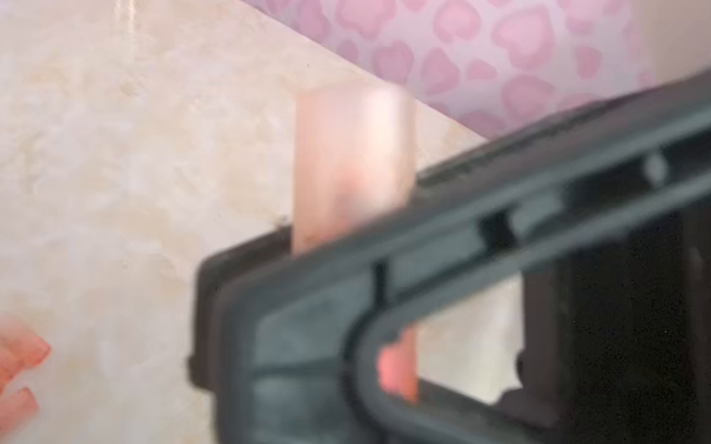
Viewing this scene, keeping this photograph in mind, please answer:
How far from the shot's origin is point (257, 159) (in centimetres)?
53.8

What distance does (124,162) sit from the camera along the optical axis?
1.599ft

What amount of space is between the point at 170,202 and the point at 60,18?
278 mm

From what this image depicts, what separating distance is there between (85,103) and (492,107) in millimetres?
478

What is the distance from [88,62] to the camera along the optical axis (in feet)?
1.823

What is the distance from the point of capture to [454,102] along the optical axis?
736mm

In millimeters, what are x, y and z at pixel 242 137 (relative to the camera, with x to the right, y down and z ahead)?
(-114, -81, 551)

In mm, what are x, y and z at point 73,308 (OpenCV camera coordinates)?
(-196, 54, 394)

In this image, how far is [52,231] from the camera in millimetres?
425

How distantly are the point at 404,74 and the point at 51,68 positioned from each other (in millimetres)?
426

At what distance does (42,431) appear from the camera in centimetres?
34.3

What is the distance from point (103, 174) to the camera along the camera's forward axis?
1.554 feet

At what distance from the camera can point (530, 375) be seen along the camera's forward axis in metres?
0.107

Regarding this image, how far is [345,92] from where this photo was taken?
66mm

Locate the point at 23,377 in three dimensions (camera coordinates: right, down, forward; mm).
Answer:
(-206, 88, 358)

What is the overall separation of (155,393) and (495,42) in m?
0.520
